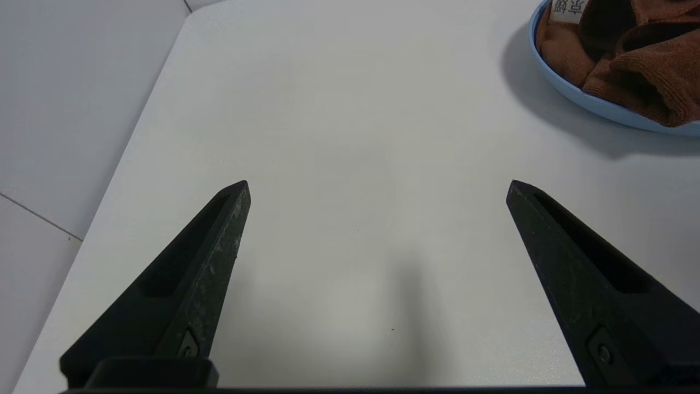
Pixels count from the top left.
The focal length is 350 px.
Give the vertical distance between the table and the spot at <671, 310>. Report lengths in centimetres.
10.9
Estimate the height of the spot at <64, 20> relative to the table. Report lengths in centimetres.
10.3
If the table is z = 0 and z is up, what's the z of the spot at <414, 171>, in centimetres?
0.0
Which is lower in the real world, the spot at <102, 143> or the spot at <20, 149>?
spot at <102, 143>
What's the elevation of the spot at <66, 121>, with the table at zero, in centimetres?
5.4
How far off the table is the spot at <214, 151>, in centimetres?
0.0
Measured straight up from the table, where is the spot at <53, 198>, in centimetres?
3.1
